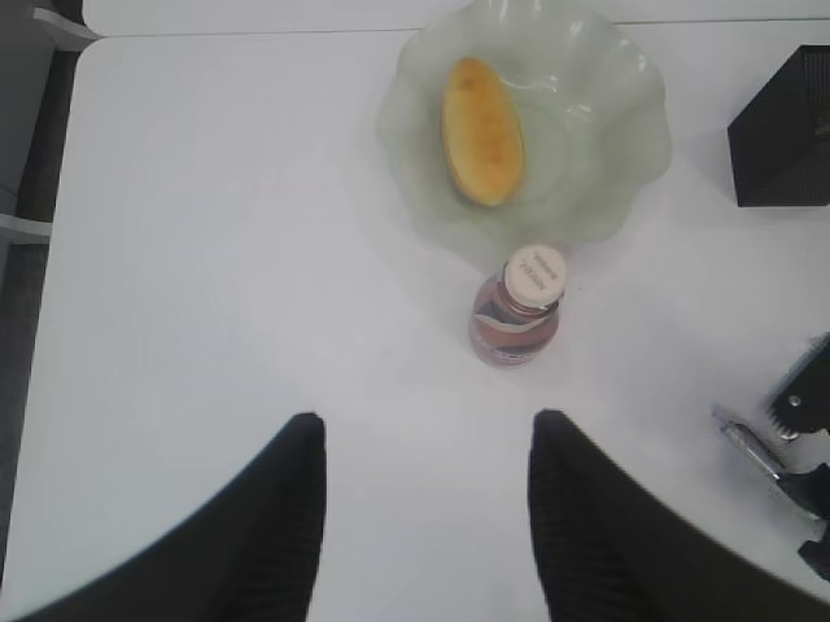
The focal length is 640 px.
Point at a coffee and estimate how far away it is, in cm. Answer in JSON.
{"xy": [519, 309], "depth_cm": 35.2}
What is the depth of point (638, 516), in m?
0.082
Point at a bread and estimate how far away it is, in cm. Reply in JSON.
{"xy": [479, 127], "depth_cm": 46.6}
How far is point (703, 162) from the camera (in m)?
0.523
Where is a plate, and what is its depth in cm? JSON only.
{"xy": [621, 157], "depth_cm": 49.6}
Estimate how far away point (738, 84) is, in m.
0.540
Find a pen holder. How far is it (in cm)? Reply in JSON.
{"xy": [785, 130], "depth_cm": 44.3}
